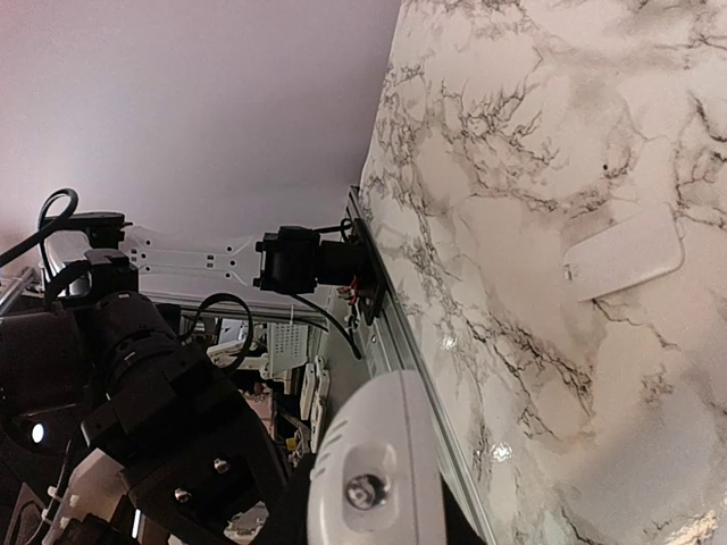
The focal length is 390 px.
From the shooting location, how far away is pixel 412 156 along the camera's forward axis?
0.41 meters

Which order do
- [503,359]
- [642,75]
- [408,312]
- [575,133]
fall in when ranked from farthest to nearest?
[408,312] > [503,359] > [575,133] > [642,75]

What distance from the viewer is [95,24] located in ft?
1.57

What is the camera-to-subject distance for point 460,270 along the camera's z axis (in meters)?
0.29

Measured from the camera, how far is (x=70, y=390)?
0.17 m

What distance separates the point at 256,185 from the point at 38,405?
58.8cm

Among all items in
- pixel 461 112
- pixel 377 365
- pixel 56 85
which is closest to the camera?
pixel 461 112

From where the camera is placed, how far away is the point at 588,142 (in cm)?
16.3

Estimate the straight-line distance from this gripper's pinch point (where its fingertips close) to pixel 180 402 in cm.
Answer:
8.0

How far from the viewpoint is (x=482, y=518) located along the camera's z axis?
0.687ft

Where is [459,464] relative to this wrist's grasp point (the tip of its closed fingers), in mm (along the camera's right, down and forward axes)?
(73, 89, 157)

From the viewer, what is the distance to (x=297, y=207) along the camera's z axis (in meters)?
0.73

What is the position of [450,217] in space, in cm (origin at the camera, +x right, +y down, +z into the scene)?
(7.9, -4.3, 31.3)

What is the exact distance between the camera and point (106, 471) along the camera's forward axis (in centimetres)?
13.5

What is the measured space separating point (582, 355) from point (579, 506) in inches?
2.88

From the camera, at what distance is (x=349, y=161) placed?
685 millimetres

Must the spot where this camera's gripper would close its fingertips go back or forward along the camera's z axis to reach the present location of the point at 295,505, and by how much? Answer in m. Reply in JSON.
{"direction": "back", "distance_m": 0.025}

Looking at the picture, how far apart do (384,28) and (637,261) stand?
1.912ft

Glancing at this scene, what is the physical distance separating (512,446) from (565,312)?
85mm

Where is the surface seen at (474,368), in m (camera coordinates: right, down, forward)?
(0.082, 0.068, 0.255)

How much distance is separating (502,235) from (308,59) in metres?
0.50

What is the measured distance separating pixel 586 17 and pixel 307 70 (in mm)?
516

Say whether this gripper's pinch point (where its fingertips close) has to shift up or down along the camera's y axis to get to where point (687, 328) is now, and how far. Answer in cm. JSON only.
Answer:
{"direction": "up", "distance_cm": 3.0}

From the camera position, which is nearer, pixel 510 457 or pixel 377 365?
pixel 510 457

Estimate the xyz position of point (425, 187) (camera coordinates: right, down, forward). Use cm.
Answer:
(6.9, -7.9, 37.2)

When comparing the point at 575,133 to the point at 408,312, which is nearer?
the point at 575,133

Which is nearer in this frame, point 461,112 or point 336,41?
point 461,112
